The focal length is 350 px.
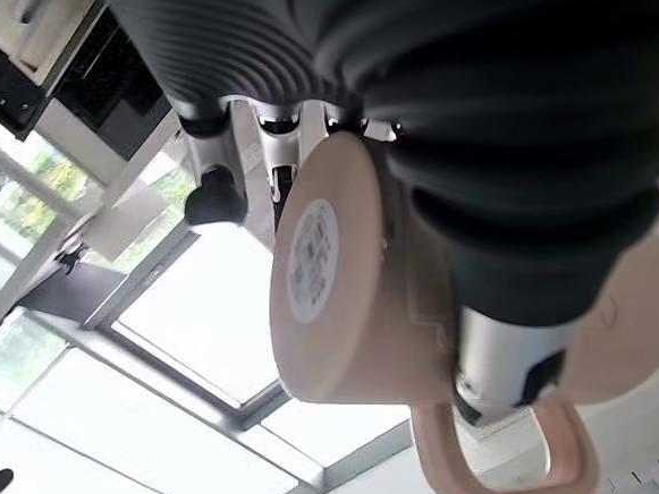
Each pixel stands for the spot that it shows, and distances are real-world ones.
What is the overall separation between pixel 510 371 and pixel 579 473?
7.0 centimetres

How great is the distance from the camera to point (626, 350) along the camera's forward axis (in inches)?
3.72

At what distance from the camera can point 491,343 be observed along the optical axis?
66 millimetres

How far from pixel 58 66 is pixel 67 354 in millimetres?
1628

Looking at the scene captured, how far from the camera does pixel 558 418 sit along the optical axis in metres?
0.109

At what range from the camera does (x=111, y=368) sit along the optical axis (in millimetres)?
1835

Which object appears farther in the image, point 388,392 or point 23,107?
point 23,107

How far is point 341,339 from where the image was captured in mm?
81

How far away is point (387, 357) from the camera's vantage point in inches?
3.08

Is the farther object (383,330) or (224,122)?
(224,122)

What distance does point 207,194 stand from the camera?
0.123 metres

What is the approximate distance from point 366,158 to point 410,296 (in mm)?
34

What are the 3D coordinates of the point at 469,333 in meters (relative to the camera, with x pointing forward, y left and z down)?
(0.070, -0.028, 0.018)

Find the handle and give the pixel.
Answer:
(509, 461)

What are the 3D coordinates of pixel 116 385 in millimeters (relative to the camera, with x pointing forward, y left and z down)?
(1873, 1142, 748)

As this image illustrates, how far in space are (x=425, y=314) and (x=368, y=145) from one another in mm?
41

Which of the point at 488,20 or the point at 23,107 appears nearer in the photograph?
the point at 488,20

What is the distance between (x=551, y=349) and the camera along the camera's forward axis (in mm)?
64
